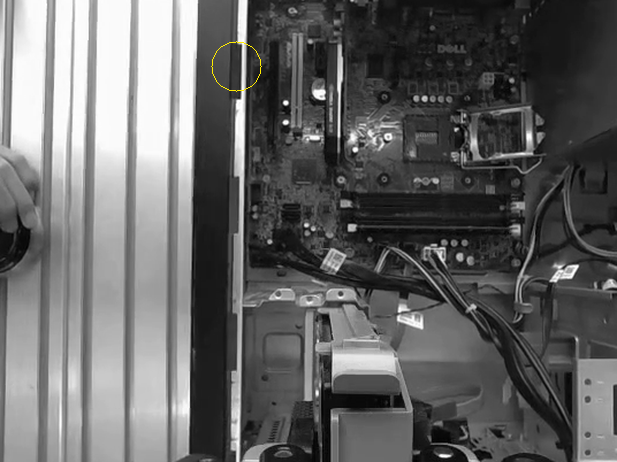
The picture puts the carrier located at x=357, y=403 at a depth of 11.8 cm.
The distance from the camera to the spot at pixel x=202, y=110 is 25.5 cm.
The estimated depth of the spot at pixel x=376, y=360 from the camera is 12.2 cm.
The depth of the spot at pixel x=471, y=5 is 36.8 cm.
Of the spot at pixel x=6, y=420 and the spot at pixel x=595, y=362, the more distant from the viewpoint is the spot at pixel x=6, y=420.
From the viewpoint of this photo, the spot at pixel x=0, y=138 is 44.3 cm away.
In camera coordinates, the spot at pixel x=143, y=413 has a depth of 42.0 cm.
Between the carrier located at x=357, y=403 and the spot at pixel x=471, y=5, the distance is 35.9 cm.
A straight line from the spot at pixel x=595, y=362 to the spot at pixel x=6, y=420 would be 48.5 cm long.
